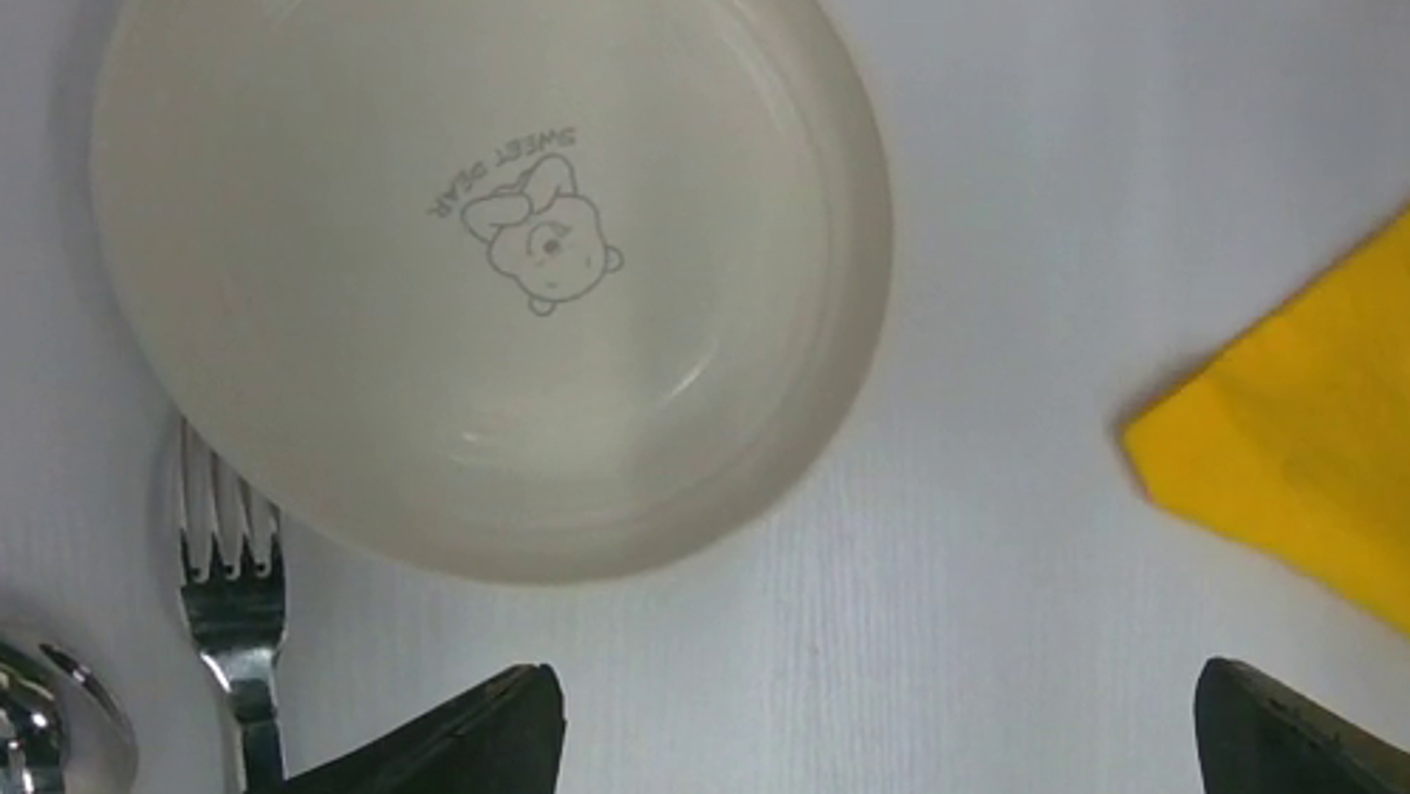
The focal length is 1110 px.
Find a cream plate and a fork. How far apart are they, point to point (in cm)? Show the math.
Cream plate: pixel (493, 190), depth ~ 29.8 cm
Fork: pixel (235, 586), depth ~ 27.2 cm
Offset in the image plane ~ 12.0 cm
Depth offset = 29.8 - 27.2 = 2.6 cm
Total distance = sqrt(offset in the image plane**2 + depth offset**2) = sqrt(12.0**2 + 2.6**2) = 12.3 cm
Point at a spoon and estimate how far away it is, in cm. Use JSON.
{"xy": [40, 738], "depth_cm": 25.0}
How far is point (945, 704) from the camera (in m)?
0.367
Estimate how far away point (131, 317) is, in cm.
24.9
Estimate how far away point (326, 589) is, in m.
0.292
